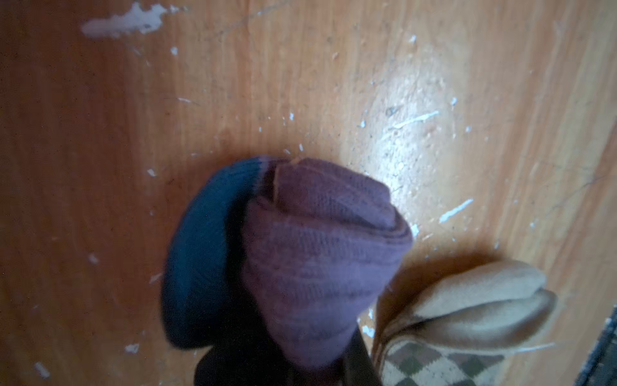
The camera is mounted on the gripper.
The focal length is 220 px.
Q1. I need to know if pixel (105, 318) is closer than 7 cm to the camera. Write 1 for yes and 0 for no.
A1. 0

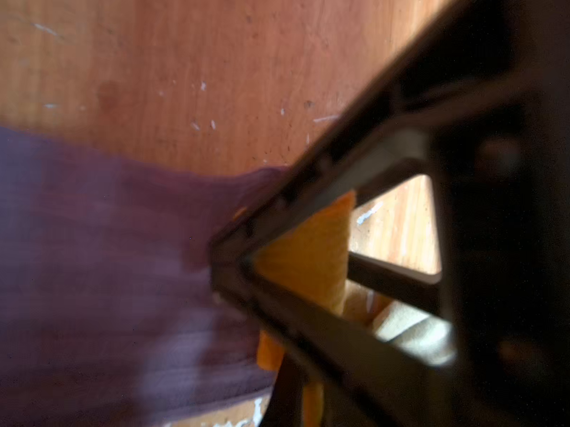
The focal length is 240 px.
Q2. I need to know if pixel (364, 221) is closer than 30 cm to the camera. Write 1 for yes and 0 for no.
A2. 1

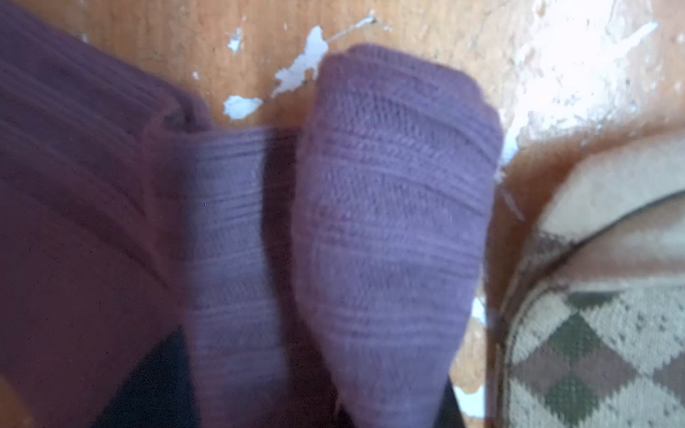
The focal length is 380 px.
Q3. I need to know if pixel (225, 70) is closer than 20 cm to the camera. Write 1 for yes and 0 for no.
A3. 1

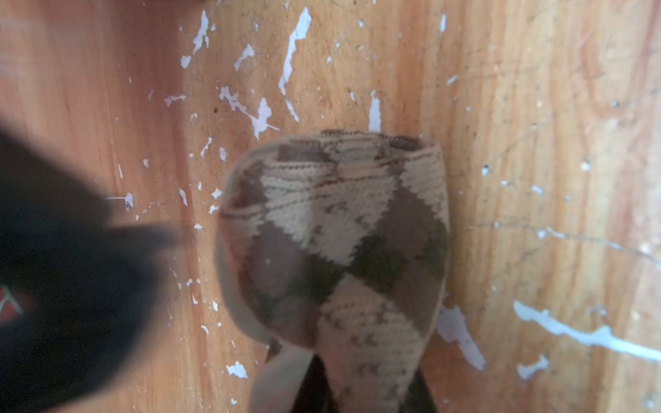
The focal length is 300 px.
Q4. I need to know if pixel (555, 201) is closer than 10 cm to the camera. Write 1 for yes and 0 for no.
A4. 1

